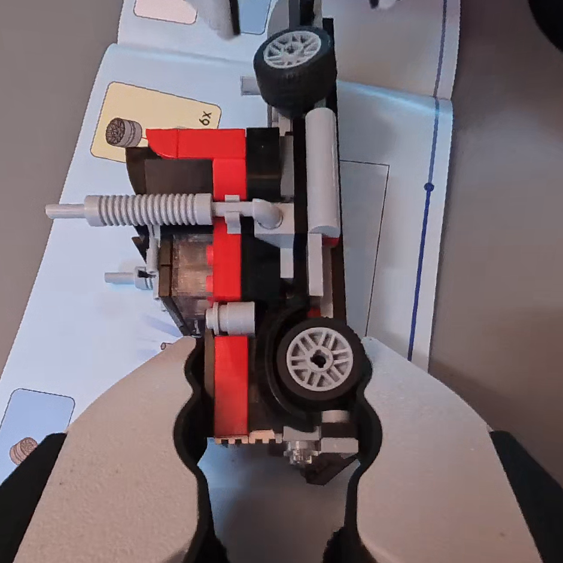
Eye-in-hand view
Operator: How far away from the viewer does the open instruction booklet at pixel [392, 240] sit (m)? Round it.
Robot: About 0.17 m from the camera.
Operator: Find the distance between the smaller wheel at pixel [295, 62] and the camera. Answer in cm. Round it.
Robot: Close to 13 cm.
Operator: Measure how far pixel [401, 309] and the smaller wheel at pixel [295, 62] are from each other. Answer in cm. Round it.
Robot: Around 8 cm.
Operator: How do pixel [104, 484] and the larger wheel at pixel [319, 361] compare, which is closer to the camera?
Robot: Pixel [104, 484], I think.
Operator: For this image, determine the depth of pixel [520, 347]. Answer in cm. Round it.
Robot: 15 cm or so.
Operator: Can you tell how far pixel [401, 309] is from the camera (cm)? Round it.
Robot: Roughly 16 cm from the viewpoint.
